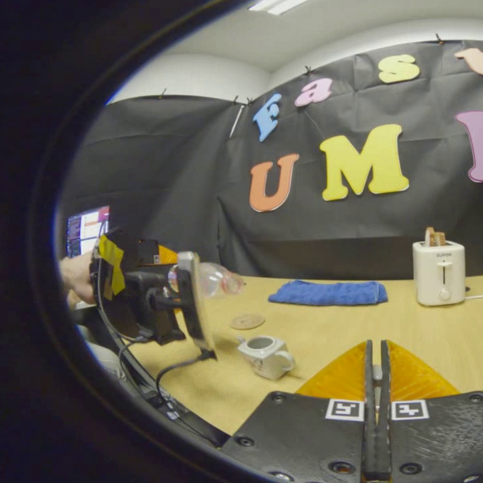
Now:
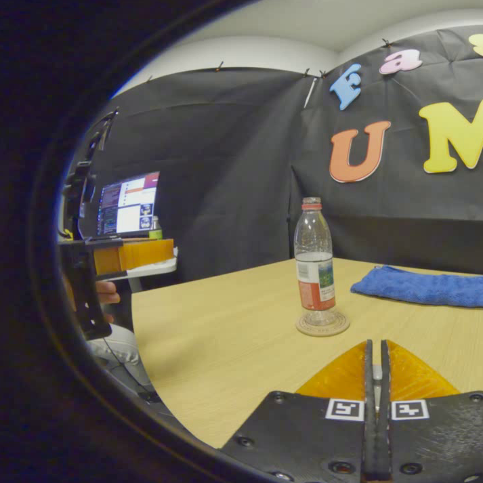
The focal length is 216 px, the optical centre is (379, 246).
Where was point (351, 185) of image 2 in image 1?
[266, 214]
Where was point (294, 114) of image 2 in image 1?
[221, 145]
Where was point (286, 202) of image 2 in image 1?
[215, 231]
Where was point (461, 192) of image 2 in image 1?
[352, 215]
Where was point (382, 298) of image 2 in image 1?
[289, 304]
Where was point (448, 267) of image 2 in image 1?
[347, 276]
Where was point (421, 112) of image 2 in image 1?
[321, 146]
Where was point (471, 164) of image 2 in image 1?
[358, 190]
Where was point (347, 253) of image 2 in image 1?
[270, 272]
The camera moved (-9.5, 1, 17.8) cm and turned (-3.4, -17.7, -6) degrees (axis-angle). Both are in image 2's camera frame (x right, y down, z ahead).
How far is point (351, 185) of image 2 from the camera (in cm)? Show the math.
Same point in image 1: (266, 214)
Lens distortion: too large to triangulate
Depth by eye ~ 86.7 cm
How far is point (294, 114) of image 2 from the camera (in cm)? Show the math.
Same point in image 1: (221, 145)
Lens distortion: too large to triangulate
Depth by eye ~ 104.7 cm
